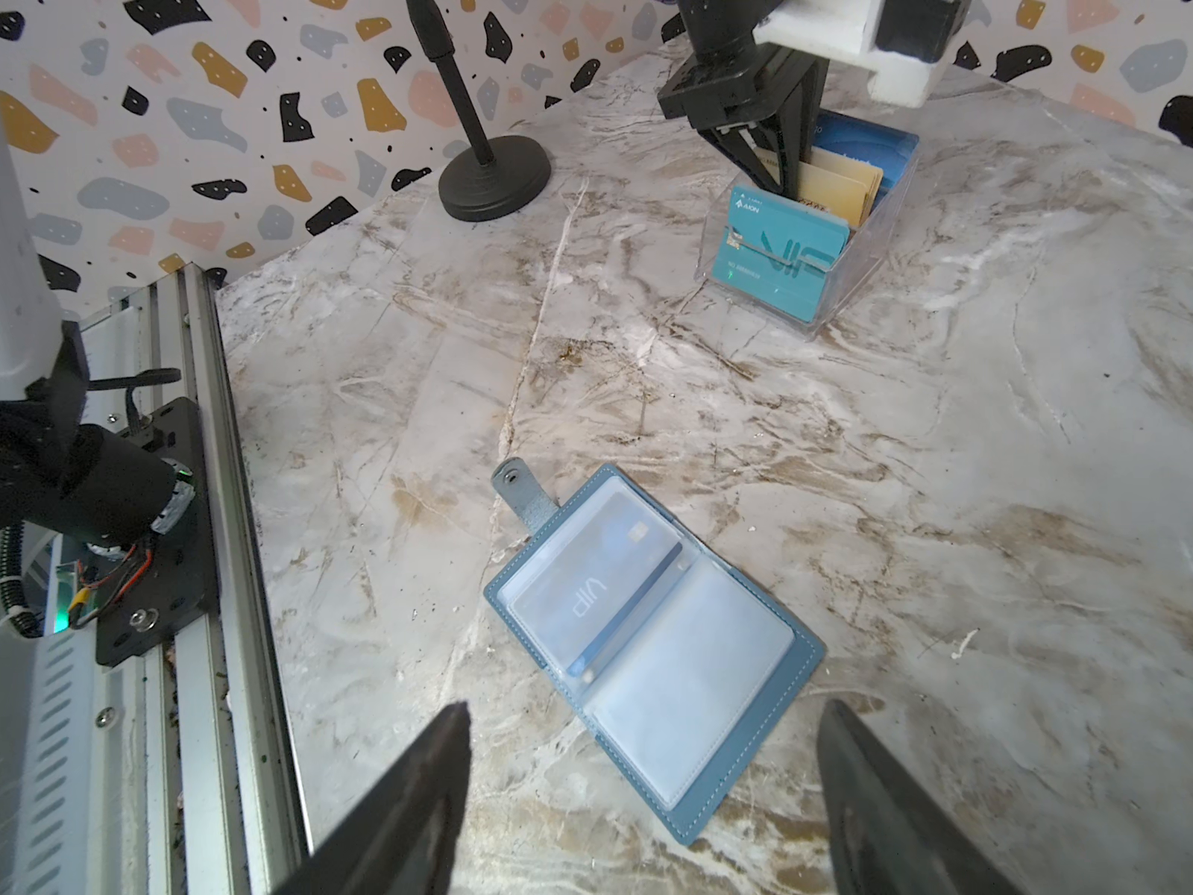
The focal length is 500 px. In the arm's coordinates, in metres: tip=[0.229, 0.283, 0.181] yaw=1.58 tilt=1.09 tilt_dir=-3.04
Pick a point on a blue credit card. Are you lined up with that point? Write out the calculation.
Blue credit card: at (597, 590)
Where the gripper would land if lowered vertically: (700, 778)
Error right in the picture ≈ -0.049 m
Error up in the picture ≈ 0.082 m
Picture right, in the arm's axes = (cos(yaw), sin(yaw)) = (cos(1.58), sin(1.58)) = (-0.009, 1.000)
Picture up, in the arm's axes = (-sin(yaw), cos(yaw)) = (-1.000, -0.009)
Move = error right × picture right + error up × picture up = -0.049 × (-0.009, 1.000) + 0.082 × (-1.000, -0.009) = (-0.082, -0.050) m
Target = tip + move = (0.229, 0.283) + (-0.082, -0.050) = (0.147, 0.233) m
Distance to move = √((-0.082)² + (-0.050)²) = 0.096 m
Lined up (within 0.02 m)? 0.096 ≥ 0.02, so no
